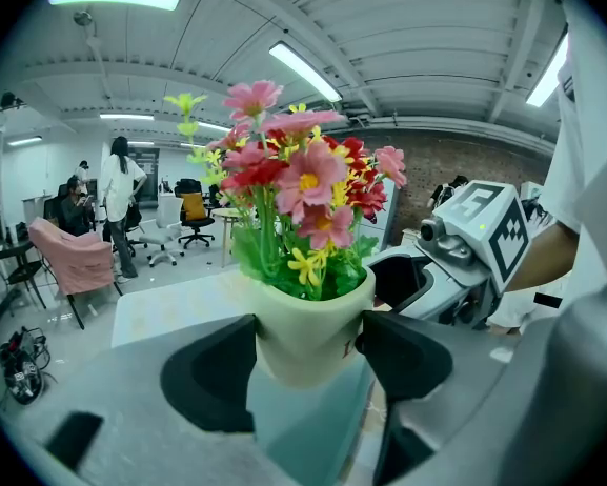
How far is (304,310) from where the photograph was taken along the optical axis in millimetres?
83

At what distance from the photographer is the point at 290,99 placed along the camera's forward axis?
8.157 feet

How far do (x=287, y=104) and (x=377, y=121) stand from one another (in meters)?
1.877

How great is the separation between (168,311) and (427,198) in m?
3.268

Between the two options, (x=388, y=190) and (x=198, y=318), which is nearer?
(x=198, y=318)

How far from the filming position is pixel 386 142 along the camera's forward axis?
8.251 ft

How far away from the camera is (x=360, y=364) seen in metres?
0.222

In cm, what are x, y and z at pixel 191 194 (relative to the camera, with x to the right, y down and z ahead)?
(-197.5, -85.2, 243.0)

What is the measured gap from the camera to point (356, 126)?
2693 mm

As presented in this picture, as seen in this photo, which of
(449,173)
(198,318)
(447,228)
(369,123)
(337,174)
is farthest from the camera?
(369,123)

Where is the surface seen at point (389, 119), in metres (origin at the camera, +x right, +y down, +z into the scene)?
(1.445, -2.087, 2.059)

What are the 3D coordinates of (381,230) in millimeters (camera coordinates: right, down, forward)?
(1209, -185, 2317)

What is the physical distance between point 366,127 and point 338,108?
0.652 meters

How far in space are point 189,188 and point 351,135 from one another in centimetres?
341.7

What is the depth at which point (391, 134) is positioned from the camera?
94.83 inches

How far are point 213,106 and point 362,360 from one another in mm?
4728

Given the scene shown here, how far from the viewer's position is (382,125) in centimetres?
225.9

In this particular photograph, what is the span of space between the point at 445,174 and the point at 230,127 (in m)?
5.407

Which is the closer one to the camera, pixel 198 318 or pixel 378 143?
pixel 198 318

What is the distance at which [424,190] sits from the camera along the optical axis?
89.36 inches

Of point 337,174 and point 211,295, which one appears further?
point 211,295

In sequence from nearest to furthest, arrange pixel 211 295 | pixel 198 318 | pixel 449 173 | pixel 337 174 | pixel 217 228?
pixel 337 174 < pixel 198 318 < pixel 211 295 < pixel 449 173 < pixel 217 228

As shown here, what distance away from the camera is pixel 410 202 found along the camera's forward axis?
2470mm
